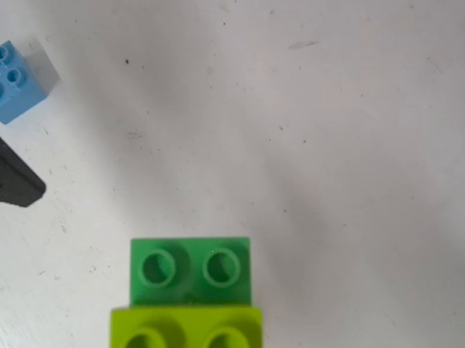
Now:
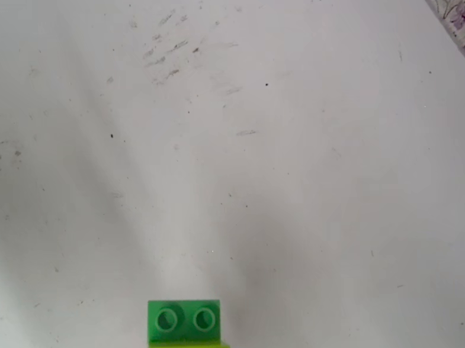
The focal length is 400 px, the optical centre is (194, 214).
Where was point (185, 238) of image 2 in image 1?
[222, 185]
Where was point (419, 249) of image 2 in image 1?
out of view
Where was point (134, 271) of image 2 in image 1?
[158, 228]
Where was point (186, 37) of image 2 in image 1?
out of view
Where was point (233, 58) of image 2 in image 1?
out of view
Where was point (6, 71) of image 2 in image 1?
out of view
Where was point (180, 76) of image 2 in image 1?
out of view
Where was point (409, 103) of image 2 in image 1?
out of view
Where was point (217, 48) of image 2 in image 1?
out of view
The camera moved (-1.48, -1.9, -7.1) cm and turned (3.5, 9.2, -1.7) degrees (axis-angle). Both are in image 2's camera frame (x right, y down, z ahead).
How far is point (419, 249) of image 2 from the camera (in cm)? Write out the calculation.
Same point in image 1: out of view, so can't triangulate
Depth ≈ 34.1 cm
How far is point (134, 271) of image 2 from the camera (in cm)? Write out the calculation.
Same point in image 1: (158, 228)
Lens distortion: small
Corrected for the turn = (158, 228) rotated by (-3.5, -9.2, 1.7) degrees = (91, 251)
Disparity in x = 91 - 134 = -43 px
Pixels from centre = 91 - 194 = -103 px
Depth = (focal length * move right - pixels from centre * move ahead) / disparity = (400 * (-1.48) - (-103) * (-7.1)) / (-43) = (-592 - 731.3) / (-43) = -1323.3 / (-43) = 30.8 cm
